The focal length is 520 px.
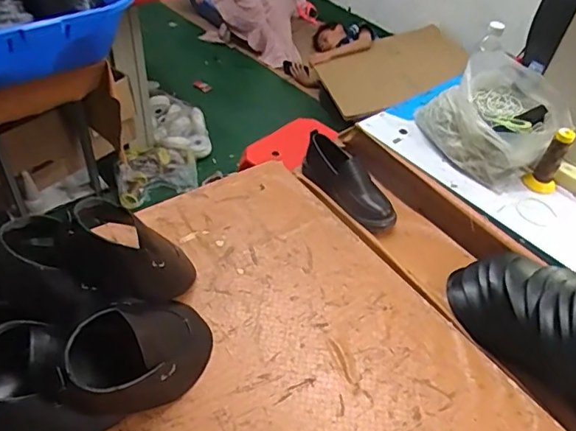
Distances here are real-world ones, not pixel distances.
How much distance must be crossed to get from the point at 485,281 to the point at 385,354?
197mm

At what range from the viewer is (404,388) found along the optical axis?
0.740 meters

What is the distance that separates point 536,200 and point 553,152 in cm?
9.2

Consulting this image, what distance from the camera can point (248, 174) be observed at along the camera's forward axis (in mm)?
1054

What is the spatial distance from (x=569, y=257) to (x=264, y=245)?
529 mm

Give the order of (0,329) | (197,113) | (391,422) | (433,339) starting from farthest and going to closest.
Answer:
(197,113), (433,339), (391,422), (0,329)

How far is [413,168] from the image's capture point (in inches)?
41.23

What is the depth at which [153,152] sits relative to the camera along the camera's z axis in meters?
1.972

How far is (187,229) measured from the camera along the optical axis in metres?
0.943

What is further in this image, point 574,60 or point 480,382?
point 574,60

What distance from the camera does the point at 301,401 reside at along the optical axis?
28.17 inches

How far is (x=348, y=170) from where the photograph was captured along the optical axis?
99.2 cm

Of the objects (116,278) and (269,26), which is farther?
(269,26)

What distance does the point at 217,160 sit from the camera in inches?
83.99

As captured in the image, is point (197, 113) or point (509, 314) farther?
point (197, 113)

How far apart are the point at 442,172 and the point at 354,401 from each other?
504mm

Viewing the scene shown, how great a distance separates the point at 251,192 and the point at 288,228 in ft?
0.396

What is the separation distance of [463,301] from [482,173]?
0.920 ft

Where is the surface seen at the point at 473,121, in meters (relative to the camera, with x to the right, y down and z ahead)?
(0.347, -0.175, 0.979)

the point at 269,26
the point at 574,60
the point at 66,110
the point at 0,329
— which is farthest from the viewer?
the point at 269,26

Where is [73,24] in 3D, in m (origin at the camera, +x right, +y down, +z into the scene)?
(-0.442, -0.393, 1.095)

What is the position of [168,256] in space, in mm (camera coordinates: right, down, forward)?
(-177, 60, 778)

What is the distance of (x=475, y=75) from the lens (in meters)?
1.004
